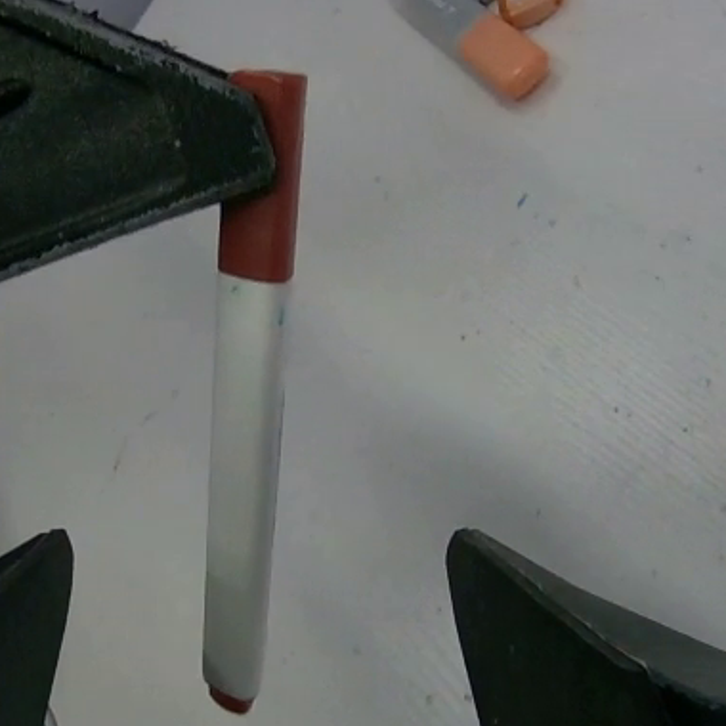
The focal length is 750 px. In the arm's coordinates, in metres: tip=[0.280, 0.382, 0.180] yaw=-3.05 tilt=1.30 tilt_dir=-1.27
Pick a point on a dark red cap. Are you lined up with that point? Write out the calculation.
Dark red cap: pixel (256, 222)
Where the gripper would land if lowered vertically: (527, 600)
Offset right in the picture: about 0.033 m (measured parallel to the ground, though from here the point appears left of the landing spot)
Offset up in the picture: about 0.030 m
Picture right, in the arm's axes = (cos(yaw), sin(yaw)) = (cos(-3.05), sin(-3.05)) = (-0.996, -0.091)
Picture up, in the arm's axes = (-sin(yaw), cos(yaw)) = (0.091, -0.996)
Move = offset right * picture right + offset up * picture up = 0.033 * (-0.996, -0.091) + 0.030 * (0.091, -0.996) = (-0.030, -0.033) m
Target = tip + move = (0.280, 0.382) + (-0.030, -0.033) = (0.250, 0.349) m
Distance to move = sqrt((-0.030)^2 + (-0.033)^2) = 0.045 m
Lined up (within 0.02 m)? 0.045 >= 0.02, so no
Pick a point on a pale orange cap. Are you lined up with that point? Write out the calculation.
Pale orange cap: pixel (507, 60)
Where the gripper would land if lowered vertically: (527, 600)
Offset right in the picture: about 0.025 m (measured parallel to the ground, though from here the point appears left of the landing spot)
Offset up in the picture: about 0.226 m
Picture right, in the arm's axes = (cos(yaw), sin(yaw)) = (cos(-3.05), sin(-3.05)) = (-0.996, -0.091)
Picture up, in the arm's axes = (-sin(yaw), cos(yaw)) = (0.091, -0.996)
Move = offset right * picture right + offset up * picture up = 0.025 * (-0.996, -0.091) + 0.226 * (0.091, -0.996) = (-0.004, -0.227) m
Target = tip + move = (0.280, 0.382) + (-0.004, -0.227) = (0.276, 0.155) m
Distance to move = sqrt((-0.004)^2 + (-0.227)^2) = 0.227 m
Lined up (within 0.02 m)? 0.227 >= 0.02, so no
